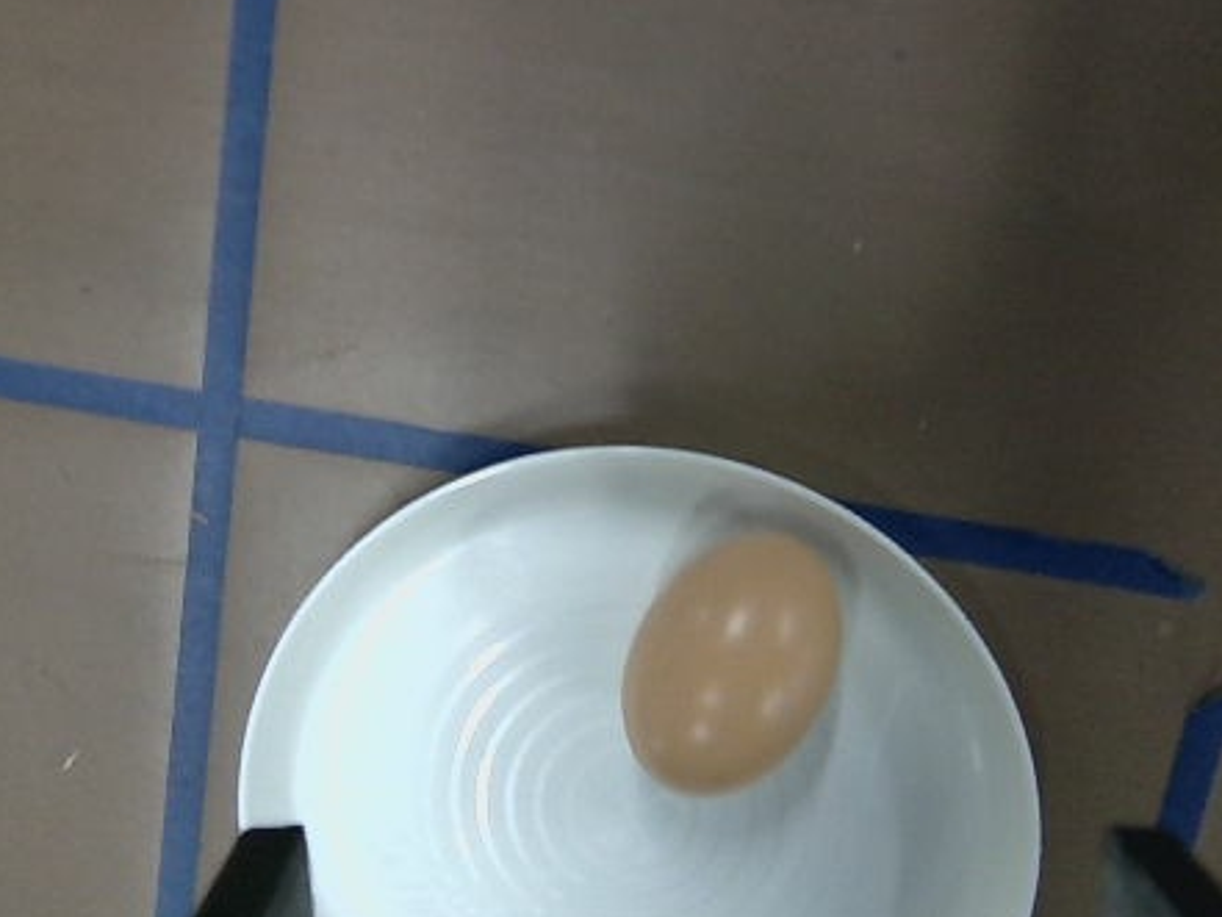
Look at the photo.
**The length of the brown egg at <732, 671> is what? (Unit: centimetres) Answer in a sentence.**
The longest measurement of the brown egg at <732, 671> is around 6.0 centimetres.

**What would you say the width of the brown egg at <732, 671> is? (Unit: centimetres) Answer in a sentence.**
Edge to edge, the brown egg at <732, 671> spans 4.0 centimetres.

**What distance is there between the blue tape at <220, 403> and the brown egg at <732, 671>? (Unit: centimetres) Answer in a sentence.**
The estimated distance from the brown egg at <732, 671> to the blue tape at <220, 403> is 13.4 centimetres.

